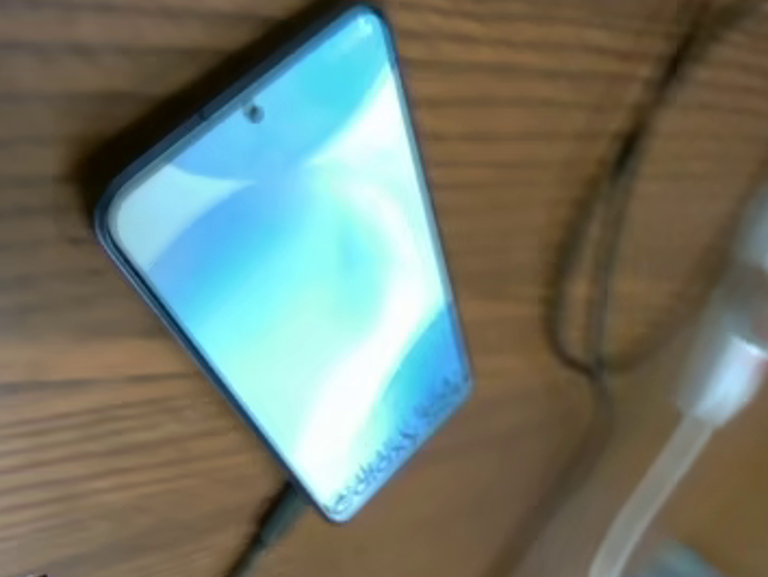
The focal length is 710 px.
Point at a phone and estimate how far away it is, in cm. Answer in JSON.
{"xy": [265, 224], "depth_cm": 15.4}
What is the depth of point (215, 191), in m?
0.14
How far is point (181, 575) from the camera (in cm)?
22.9
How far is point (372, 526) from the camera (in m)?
0.30
